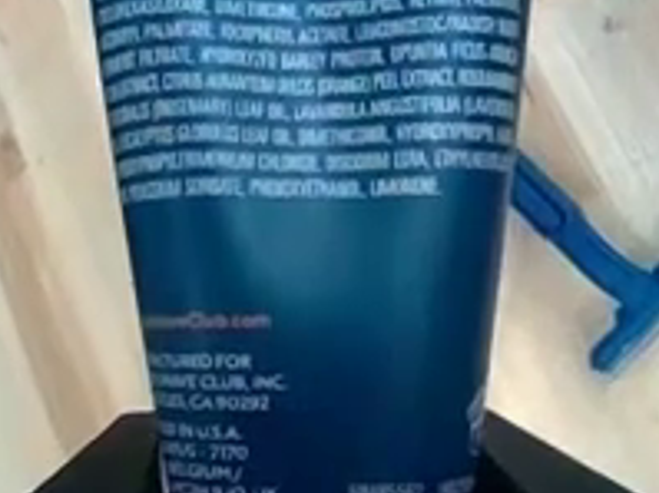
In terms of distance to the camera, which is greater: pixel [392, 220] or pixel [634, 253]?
pixel [634, 253]
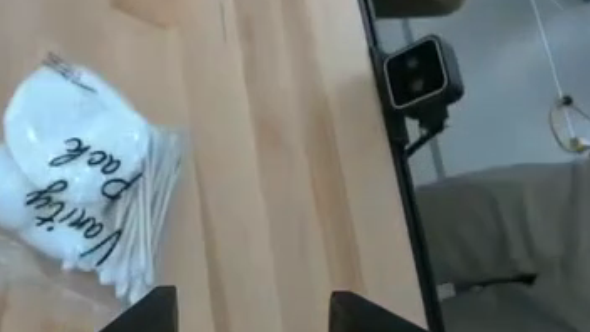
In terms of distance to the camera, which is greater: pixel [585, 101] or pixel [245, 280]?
pixel [585, 101]
